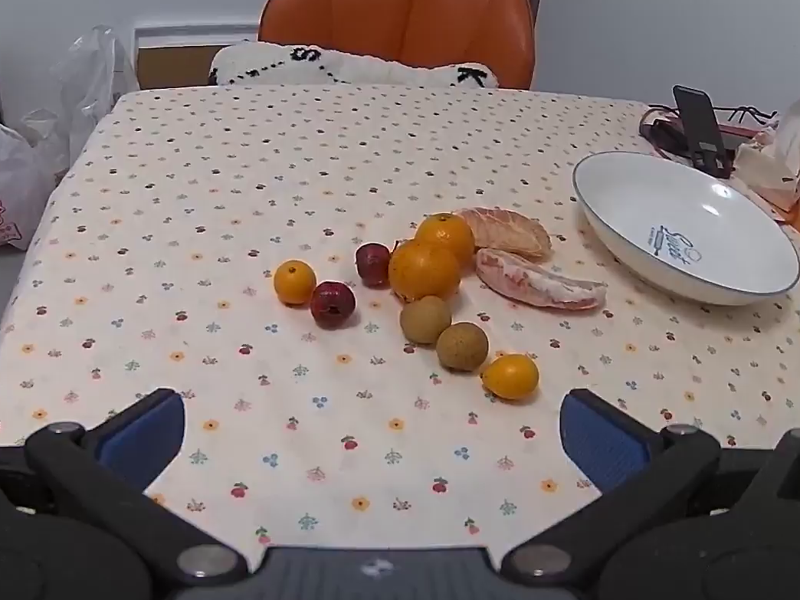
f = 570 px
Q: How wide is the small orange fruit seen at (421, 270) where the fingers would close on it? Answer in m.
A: Around 0.041 m across.
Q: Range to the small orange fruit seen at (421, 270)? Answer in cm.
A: 32.1 cm, roughly.
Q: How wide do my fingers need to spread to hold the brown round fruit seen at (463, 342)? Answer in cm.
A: 2.8 cm, roughly.
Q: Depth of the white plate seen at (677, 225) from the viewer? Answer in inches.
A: It's 17.9 in away.
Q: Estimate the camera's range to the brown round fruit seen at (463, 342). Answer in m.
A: It's 0.293 m away.
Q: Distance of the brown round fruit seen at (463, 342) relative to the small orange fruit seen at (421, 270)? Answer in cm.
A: I'd say 5.1 cm.
